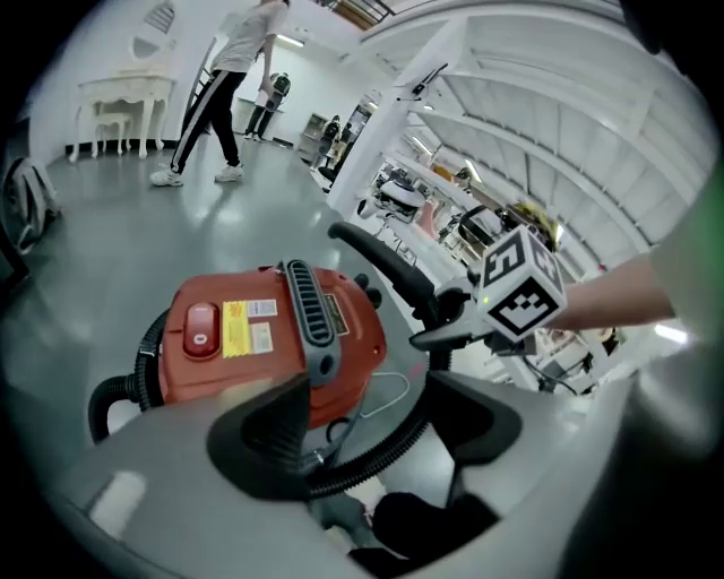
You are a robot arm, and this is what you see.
<question>What's the camera depth reading for point (368, 413), in m?</question>
<answer>0.521</answer>
<question>So how far away from us is point (342, 385) in this picture, in m?</question>
<answer>0.154</answer>
<question>I'm wondering how far point (361, 213) is from point (234, 162). I need it in m.</question>
<answer>1.084</answer>
<question>Estimate the camera's range to point (361, 213). I need it in m.</question>
<answer>1.253</answer>
<question>Say how much deeper point (439, 273) sits than point (364, 350). I need it in m.</question>
<answer>0.677</answer>
<question>please estimate depth for point (253, 230)
I need it in m.</question>
<answer>0.815</answer>
<question>how far point (439, 273) from point (368, 413)
I need it in m.</question>
<answer>0.732</answer>
<question>What's the distance between point (253, 230) and point (342, 385), in m?</question>
<answer>0.988</answer>
